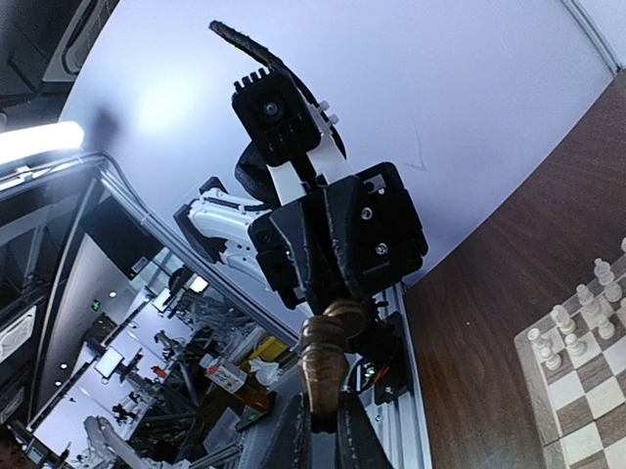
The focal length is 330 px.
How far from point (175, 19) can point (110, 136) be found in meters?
0.311

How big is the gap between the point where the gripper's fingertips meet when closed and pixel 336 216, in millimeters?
84

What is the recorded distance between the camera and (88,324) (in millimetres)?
3396

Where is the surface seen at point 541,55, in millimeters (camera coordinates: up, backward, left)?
(366, -511, -462)

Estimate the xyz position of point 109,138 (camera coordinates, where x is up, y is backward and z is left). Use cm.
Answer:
(22.2, -66.0, 49.6)

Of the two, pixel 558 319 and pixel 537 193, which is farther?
pixel 537 193

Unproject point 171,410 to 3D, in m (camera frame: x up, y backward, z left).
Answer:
(-2.091, -3.229, 1.707)

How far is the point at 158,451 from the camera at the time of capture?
2.854 metres

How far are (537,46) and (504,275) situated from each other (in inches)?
19.11

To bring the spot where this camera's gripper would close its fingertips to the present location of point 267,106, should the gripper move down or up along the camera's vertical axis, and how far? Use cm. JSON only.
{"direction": "up", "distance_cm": 12.1}

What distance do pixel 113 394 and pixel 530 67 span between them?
14.839 ft

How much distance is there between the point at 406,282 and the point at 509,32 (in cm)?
57.9

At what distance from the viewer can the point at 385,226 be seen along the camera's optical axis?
199mm

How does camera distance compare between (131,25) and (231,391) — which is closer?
(131,25)

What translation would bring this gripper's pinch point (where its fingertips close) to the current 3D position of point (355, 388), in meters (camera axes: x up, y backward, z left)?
(-0.220, -0.444, -0.064)

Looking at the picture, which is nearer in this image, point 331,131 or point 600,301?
point 331,131

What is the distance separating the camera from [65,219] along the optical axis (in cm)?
291.6

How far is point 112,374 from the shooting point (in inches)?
127.55

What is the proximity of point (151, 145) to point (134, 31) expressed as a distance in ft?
0.891

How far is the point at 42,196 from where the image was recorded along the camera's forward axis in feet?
7.853

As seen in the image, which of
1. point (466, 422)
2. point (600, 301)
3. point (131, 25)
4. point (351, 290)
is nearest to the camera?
point (351, 290)

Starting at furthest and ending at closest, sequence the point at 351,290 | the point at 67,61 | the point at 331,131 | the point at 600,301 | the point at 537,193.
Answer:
the point at 67,61 → the point at 537,193 → the point at 600,301 → the point at 331,131 → the point at 351,290

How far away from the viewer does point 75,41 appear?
1.378 metres

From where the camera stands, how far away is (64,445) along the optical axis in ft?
7.998

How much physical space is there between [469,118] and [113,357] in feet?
13.918

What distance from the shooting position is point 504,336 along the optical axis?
1.181 ft

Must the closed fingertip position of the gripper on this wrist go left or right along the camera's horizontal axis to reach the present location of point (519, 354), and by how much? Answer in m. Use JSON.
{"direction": "right", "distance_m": 0.216}
